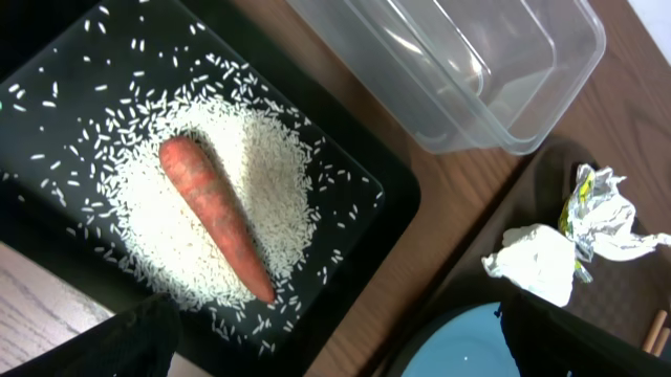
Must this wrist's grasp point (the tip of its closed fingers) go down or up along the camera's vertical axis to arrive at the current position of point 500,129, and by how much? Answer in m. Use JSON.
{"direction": "up", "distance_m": 0.071}

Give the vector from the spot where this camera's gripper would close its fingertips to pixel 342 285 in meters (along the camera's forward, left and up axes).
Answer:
(0.165, -0.004, -0.040)

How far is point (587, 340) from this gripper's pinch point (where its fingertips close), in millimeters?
58

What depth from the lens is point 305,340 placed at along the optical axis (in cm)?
24.6

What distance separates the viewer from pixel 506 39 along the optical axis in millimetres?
291

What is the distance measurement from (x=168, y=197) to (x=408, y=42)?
0.614ft

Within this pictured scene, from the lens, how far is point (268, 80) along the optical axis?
257 mm

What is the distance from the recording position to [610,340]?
0.06 m

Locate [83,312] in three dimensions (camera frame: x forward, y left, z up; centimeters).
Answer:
(21.8, 16.5, -8.0)

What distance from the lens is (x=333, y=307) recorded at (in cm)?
25.1

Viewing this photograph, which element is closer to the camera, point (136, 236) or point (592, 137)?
point (136, 236)

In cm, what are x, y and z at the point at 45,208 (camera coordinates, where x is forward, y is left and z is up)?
(21.2, 18.4, -1.2)

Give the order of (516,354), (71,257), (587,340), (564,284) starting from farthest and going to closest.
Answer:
(564,284), (71,257), (516,354), (587,340)

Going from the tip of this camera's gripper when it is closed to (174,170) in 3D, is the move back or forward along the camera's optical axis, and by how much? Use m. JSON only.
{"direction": "forward", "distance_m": 0.118}

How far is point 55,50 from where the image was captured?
0.22 meters

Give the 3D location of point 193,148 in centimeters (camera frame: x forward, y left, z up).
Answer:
(21.9, 9.3, 2.7)

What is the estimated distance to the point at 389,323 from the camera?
28.6 cm

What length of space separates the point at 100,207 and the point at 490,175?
1.055 feet

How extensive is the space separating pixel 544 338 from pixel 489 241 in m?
0.26

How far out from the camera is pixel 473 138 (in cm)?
23.7

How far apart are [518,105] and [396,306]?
191 mm

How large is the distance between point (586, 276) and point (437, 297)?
0.434ft

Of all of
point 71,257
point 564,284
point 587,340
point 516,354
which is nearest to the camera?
point 587,340

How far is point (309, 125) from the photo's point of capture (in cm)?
26.8

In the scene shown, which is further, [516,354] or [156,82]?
[156,82]

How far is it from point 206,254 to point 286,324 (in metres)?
0.08
